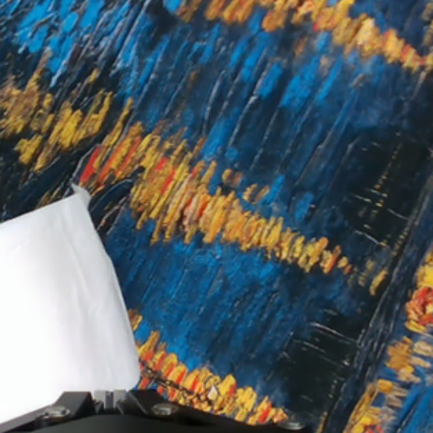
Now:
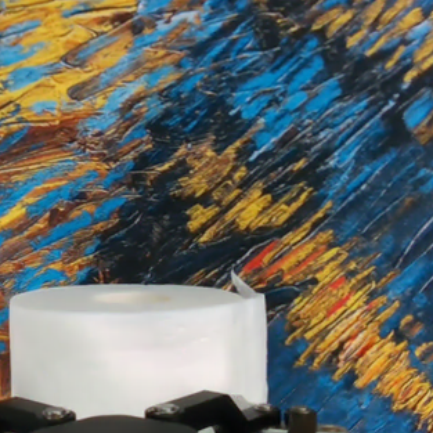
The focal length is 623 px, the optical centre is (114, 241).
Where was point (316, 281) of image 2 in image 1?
[142, 168]
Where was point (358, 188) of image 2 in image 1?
[149, 79]
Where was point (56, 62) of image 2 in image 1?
out of view
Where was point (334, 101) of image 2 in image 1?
[101, 11]
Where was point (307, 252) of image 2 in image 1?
[127, 147]
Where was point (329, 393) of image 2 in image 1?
[186, 255]
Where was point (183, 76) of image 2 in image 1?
out of view
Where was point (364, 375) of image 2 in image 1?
[209, 231]
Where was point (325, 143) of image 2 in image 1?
[108, 49]
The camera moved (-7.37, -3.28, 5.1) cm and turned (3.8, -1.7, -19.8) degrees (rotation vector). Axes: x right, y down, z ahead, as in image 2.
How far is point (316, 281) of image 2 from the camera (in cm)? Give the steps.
In image 1: (142, 168)
Lens distortion: small
Without the rotation = (142, 168) rotated by (-3.8, 1.7, 19.8) degrees = (176, 226)
Parallax in x = 176 - 316 = -140 px
Pixels from centre = 176 - 114 = 62 px
Depth = (focal length * move right - pixels from centre * move ahead) / parallax = (623 * (-7.37) - 62 * 5.1) / (-140) = (-4591.51 - 316.2) / (-140) = -4907.71 / (-140) = 35.1 cm
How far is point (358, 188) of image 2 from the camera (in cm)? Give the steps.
In image 1: (149, 79)
Lens distortion: small
Without the rotation = (149, 79) rotated by (-3.8, 1.7, 19.8) degrees = (212, 145)
Parallax in x = 212 - 358 = -146 px
Pixels from centre = 212 - 114 = 98 px
Depth = (focal length * move right - pixels from centre * move ahead) / parallax = (623 * (-7.37) - 98 * 5.1) / (-146) = (-4591.51 - 499.8) / (-146) = -5091.31 / (-146) = 34.9 cm
